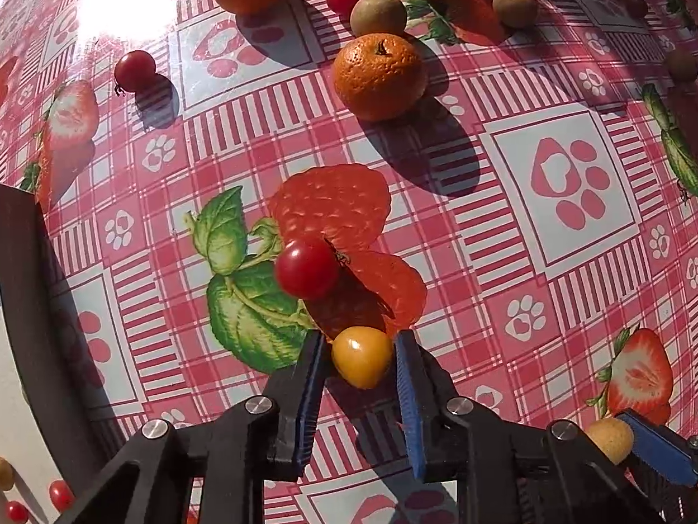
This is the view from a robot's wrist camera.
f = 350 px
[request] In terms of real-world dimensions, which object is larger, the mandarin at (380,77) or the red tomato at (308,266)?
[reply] The mandarin.
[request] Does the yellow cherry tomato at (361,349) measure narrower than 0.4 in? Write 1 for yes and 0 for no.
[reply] 0
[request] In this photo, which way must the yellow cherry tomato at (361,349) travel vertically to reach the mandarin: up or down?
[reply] Up.
